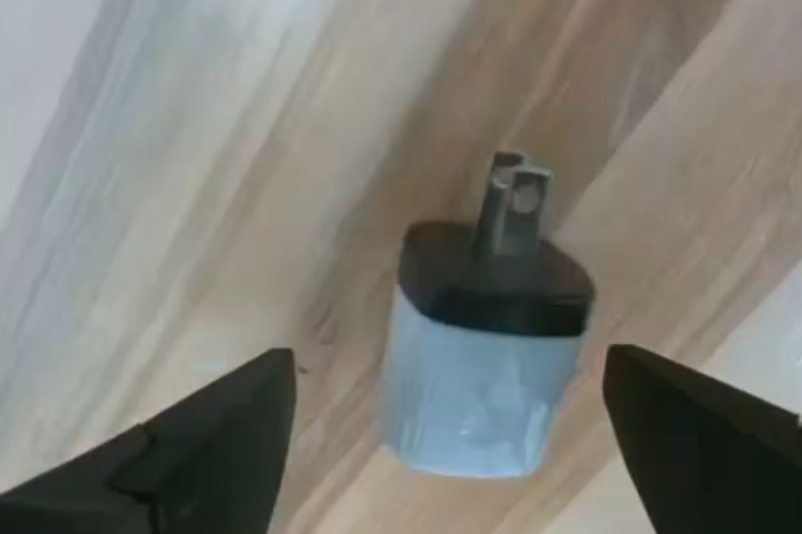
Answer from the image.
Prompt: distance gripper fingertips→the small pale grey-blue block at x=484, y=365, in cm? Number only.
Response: 1.5

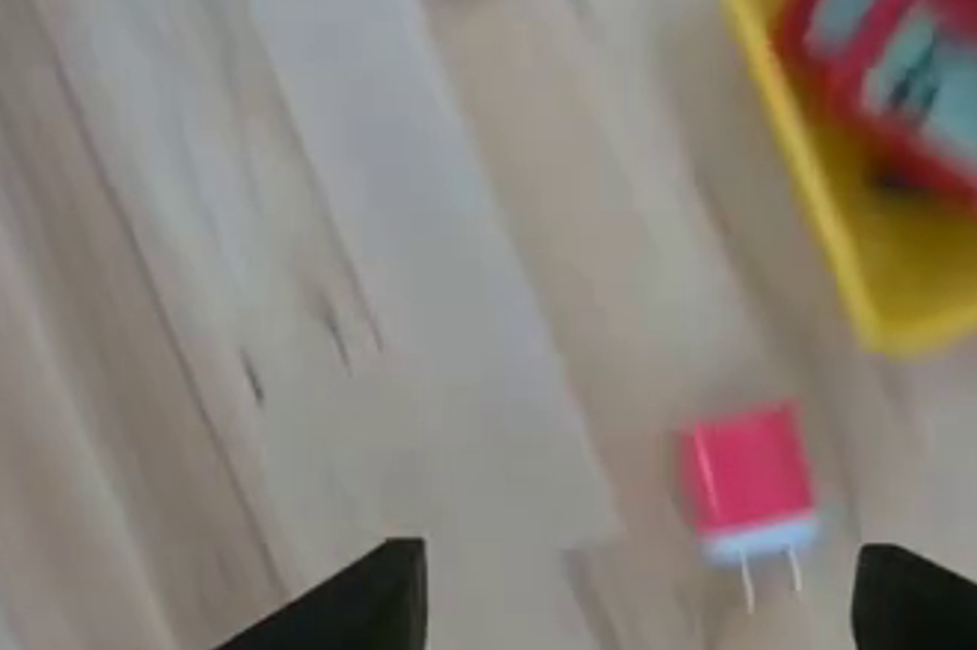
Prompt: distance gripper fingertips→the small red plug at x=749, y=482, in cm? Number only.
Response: 14.0

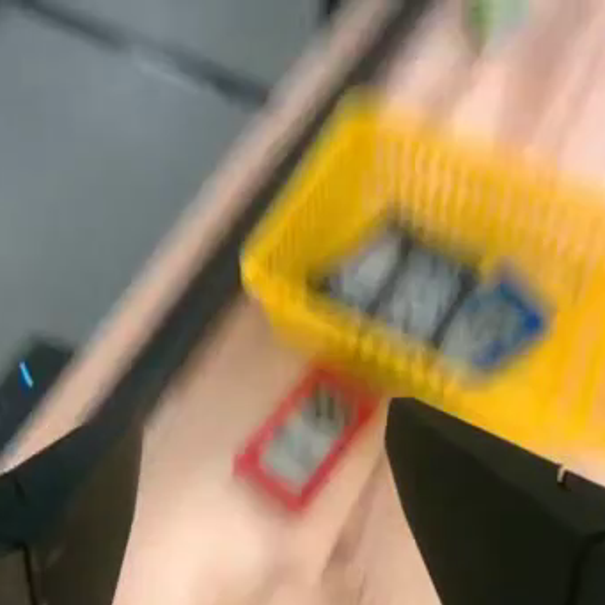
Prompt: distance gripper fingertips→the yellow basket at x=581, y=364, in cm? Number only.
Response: 20.3

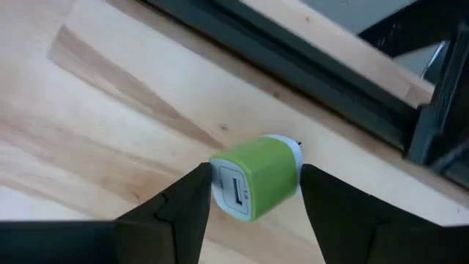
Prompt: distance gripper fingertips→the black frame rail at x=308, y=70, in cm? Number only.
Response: 5.5

